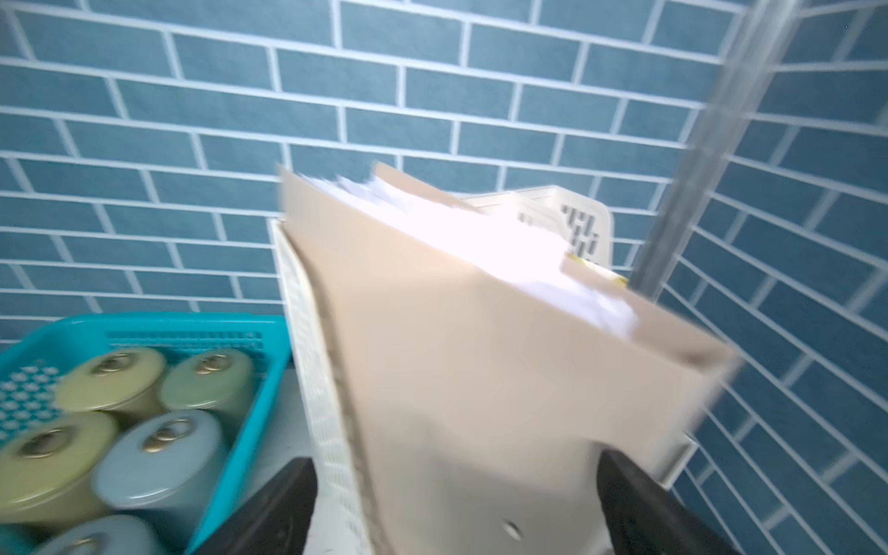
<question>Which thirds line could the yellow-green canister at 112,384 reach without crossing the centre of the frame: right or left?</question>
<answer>Left.</answer>
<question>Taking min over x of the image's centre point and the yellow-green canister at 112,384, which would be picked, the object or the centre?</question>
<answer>The object.</answer>
